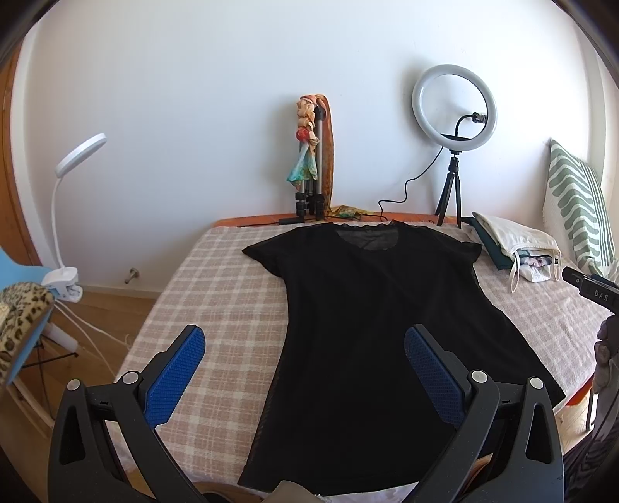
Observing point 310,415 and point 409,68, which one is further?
point 409,68

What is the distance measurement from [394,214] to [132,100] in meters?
0.917

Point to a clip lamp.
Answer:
[62,278]

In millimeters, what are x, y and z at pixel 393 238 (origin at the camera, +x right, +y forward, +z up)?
(205, 523, 39)

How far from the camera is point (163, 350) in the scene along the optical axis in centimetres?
28.2

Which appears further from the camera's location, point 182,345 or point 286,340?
point 286,340

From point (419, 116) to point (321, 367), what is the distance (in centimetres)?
62.4

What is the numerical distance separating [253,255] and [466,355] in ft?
1.384

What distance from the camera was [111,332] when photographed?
71.9 centimetres

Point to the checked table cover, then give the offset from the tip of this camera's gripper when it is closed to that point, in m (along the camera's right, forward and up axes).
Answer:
(217,293), offset (-0.154, 0.261, -0.033)

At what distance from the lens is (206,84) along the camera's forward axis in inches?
19.00

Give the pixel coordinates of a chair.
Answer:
[19,309]

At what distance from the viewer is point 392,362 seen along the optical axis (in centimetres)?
25.2

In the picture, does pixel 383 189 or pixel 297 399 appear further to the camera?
pixel 383 189

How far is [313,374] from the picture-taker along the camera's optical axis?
0.802 feet

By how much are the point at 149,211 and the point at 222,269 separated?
478 mm

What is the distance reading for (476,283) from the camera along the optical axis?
1.105 ft

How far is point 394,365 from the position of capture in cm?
24.7

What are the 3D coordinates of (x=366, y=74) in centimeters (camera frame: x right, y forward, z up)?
(16.2, 47.0, 47.1)

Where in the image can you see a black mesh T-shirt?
[368, 309]

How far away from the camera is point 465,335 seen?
0.267 meters
